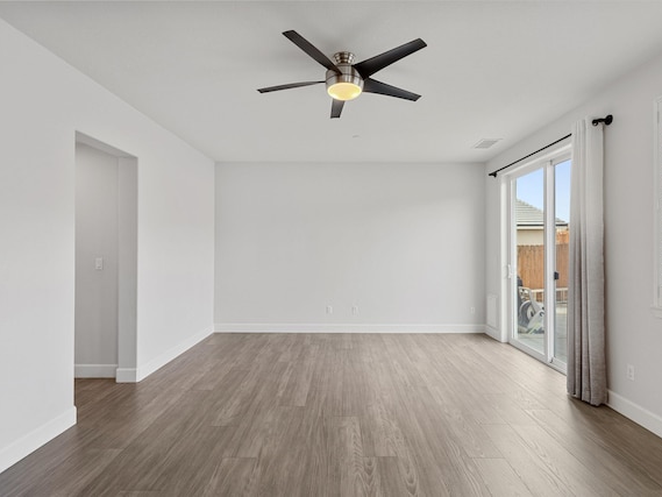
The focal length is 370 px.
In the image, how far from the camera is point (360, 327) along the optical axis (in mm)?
6007

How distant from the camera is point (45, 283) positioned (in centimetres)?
265

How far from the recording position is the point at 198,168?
5468 mm

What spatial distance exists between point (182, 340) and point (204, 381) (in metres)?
1.29

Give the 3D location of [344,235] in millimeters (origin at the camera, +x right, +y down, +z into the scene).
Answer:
(237, -210, 6034)

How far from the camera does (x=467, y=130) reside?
4322mm

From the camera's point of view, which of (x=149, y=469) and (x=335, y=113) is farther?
(x=335, y=113)

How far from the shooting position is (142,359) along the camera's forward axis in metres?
3.93

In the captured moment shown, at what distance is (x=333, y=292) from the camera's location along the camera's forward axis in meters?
6.05

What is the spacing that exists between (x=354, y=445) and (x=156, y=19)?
300cm

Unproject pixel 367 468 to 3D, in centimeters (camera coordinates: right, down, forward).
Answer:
(22, 134, 223)

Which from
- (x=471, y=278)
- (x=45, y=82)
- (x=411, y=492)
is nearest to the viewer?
(x=411, y=492)

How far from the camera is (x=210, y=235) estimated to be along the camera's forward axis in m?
5.95

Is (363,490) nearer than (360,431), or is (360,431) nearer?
(363,490)

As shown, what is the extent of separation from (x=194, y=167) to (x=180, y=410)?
3426 mm

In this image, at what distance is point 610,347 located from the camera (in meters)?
3.06

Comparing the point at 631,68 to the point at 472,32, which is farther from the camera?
the point at 631,68

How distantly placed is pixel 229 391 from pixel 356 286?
296 centimetres

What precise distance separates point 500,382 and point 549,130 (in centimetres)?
278

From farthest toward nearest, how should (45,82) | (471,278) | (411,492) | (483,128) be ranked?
1. (471,278)
2. (483,128)
3. (45,82)
4. (411,492)

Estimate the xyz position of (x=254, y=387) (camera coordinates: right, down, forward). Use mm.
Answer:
(-744, 1349, 3620)

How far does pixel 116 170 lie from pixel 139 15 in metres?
2.11

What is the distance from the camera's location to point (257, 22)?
229 centimetres
